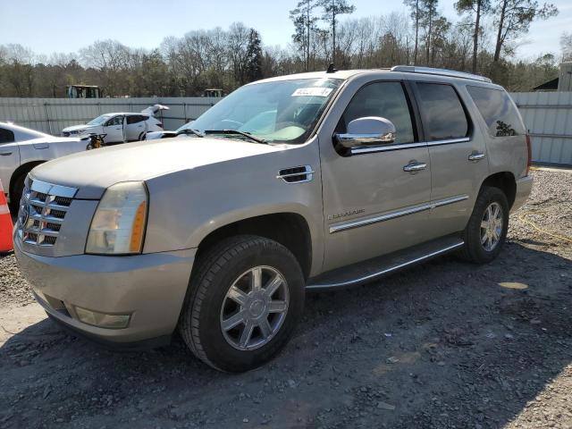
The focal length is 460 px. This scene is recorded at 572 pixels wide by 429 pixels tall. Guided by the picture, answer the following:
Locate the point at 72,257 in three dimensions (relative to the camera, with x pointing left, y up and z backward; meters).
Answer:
(1.13, -0.23, -2.41)

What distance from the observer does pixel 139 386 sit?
111 inches

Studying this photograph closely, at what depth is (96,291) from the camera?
2.34m

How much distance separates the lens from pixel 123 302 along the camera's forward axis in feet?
7.75

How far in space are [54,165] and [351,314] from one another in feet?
8.27

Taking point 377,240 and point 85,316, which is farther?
point 377,240

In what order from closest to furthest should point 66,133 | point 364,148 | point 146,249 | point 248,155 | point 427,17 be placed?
point 146,249 < point 248,155 < point 364,148 < point 66,133 < point 427,17

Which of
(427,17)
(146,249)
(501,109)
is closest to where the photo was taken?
(146,249)

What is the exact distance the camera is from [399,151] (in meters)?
3.65

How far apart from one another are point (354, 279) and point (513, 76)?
42893 mm

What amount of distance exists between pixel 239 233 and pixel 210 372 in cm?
92

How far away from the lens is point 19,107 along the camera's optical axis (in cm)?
2342

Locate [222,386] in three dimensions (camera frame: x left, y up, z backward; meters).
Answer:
(0.39, -1.07, -2.82)

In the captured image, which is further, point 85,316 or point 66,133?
point 66,133

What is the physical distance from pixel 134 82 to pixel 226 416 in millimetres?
71453

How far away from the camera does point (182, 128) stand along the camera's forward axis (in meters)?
3.97

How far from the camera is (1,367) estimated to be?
3.02 meters

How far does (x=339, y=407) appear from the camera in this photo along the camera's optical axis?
2.62 m

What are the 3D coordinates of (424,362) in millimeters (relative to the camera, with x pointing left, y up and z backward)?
(-940, -1001, -3080)

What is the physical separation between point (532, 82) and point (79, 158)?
48058mm

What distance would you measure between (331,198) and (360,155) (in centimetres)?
44

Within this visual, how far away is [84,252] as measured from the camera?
7.84 feet

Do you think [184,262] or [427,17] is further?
[427,17]
